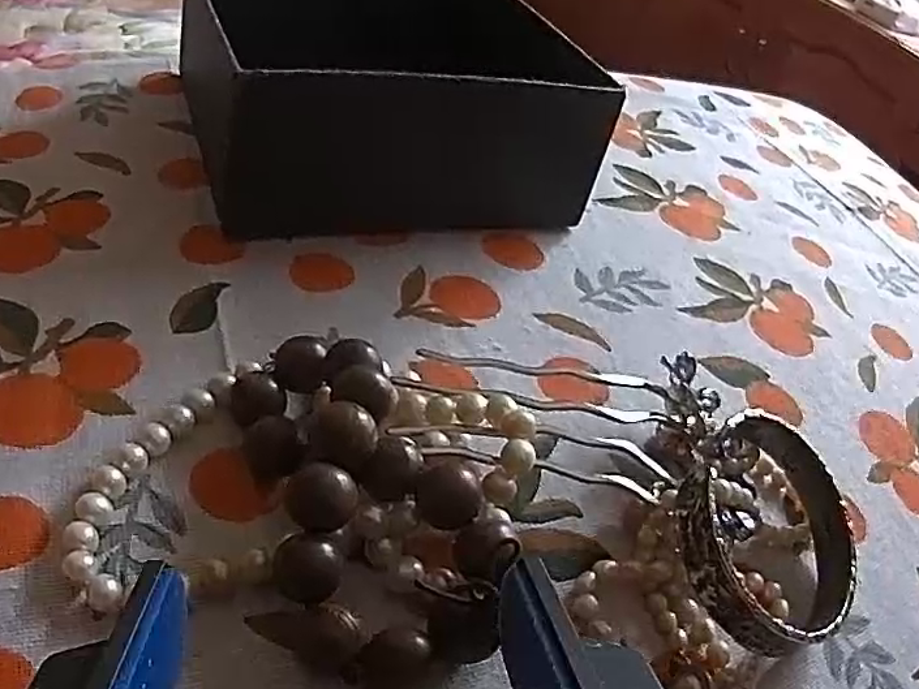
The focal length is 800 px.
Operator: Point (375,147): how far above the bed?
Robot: About 1.3 inches.
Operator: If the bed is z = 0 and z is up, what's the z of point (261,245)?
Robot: About 0.0 inches.
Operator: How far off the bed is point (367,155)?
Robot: About 1.2 inches.
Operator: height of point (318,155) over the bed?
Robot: About 1.2 inches.
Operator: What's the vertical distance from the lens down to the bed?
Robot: About 5.7 inches.
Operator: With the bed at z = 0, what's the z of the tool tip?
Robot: About 1.1 inches.
